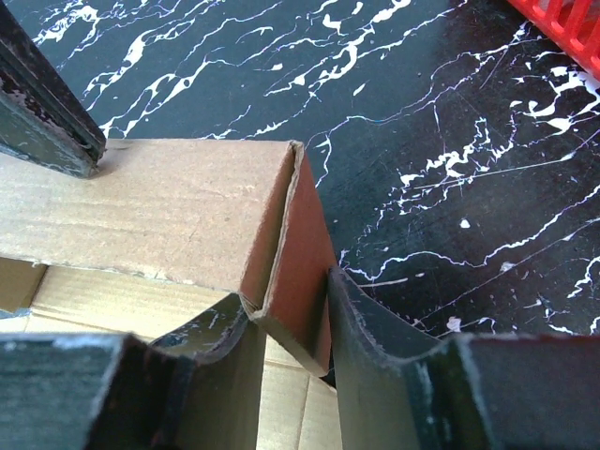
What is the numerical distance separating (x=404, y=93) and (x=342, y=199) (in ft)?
0.246

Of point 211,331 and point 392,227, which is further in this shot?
point 392,227

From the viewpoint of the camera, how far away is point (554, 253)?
6.48 inches

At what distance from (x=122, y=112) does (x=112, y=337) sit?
0.266 meters

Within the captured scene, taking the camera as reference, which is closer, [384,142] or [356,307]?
[356,307]

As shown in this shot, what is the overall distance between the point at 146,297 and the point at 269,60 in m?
0.170

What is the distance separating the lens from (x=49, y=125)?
9.5cm

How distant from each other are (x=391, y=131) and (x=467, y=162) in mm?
44

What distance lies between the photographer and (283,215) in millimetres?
103

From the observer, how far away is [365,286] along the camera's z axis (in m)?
0.178

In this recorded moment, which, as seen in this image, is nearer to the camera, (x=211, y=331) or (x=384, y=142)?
(x=211, y=331)

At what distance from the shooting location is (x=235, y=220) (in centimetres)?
9.5

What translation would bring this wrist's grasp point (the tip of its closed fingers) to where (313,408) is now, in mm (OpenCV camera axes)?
(6, 60, 13)

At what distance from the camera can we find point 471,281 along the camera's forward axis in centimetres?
16.8

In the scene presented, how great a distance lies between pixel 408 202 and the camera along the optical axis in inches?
7.41

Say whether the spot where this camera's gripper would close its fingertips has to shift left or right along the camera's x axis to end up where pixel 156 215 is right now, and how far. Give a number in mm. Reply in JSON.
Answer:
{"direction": "left", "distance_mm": 39}

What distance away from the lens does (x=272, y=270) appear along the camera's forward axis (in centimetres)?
9.7

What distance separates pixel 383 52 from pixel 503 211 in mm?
122

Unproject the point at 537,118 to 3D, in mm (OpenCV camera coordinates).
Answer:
(122, -58, 189)

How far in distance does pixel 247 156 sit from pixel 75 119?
49 mm

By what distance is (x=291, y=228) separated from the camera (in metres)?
0.104

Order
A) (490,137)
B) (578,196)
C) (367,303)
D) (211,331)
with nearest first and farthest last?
1. (211,331)
2. (367,303)
3. (578,196)
4. (490,137)

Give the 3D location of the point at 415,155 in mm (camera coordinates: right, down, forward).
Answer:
(60, -40, 197)

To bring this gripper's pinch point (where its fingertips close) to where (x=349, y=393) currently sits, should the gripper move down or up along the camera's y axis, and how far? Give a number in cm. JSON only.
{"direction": "down", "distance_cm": 1.9}

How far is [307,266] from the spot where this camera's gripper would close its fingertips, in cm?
3.0

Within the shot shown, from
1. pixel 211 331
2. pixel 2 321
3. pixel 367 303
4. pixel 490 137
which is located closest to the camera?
pixel 211 331

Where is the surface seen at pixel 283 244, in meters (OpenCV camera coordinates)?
(-0.005, 0.004, 0.100)
